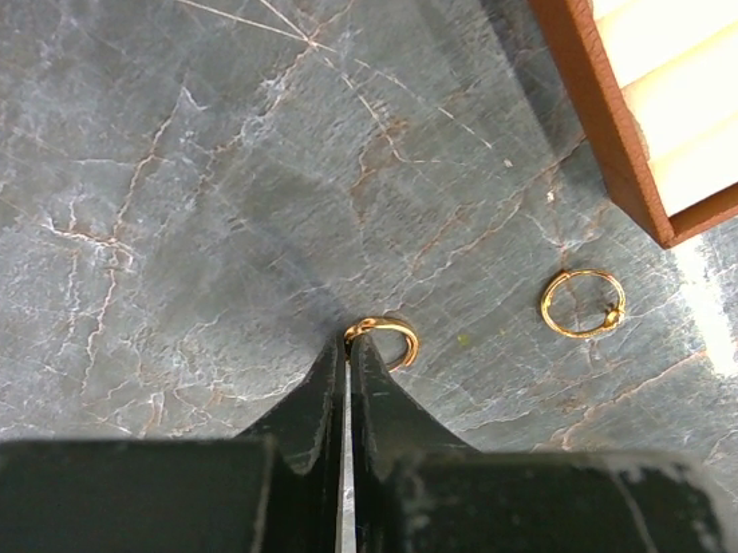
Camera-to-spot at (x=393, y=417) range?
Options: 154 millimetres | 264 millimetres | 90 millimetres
90 millimetres
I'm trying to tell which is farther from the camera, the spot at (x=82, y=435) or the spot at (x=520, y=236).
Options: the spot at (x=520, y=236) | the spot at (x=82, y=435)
the spot at (x=82, y=435)
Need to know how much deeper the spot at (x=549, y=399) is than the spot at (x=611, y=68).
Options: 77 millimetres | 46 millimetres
77 millimetres
